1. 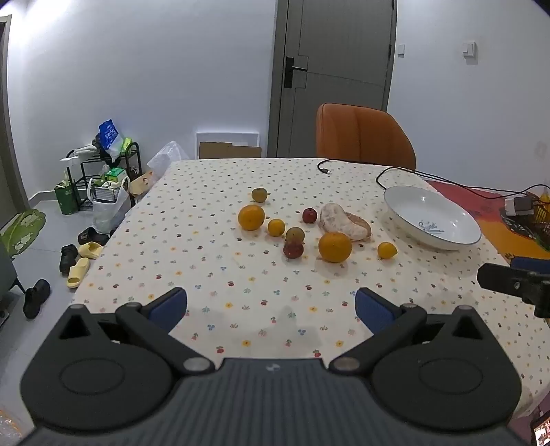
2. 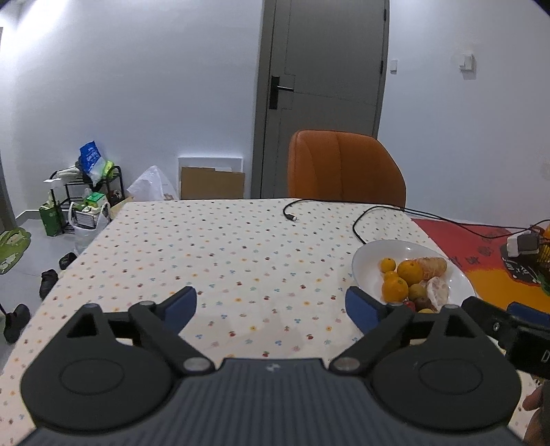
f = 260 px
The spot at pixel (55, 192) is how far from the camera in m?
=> 1.51
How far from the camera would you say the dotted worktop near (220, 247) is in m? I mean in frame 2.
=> 0.42
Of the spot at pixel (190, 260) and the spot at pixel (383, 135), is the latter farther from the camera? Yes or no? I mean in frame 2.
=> Yes
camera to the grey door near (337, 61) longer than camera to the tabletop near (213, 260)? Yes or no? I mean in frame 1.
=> Yes
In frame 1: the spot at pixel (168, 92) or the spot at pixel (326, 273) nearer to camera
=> spot at pixel (326, 273)
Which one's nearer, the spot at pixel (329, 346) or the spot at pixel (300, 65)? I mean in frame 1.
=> spot at pixel (329, 346)
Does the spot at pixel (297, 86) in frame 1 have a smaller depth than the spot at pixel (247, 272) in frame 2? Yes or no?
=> No
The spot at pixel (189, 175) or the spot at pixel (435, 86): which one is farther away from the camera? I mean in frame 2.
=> spot at pixel (189, 175)
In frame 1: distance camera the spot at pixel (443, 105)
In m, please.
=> 1.06
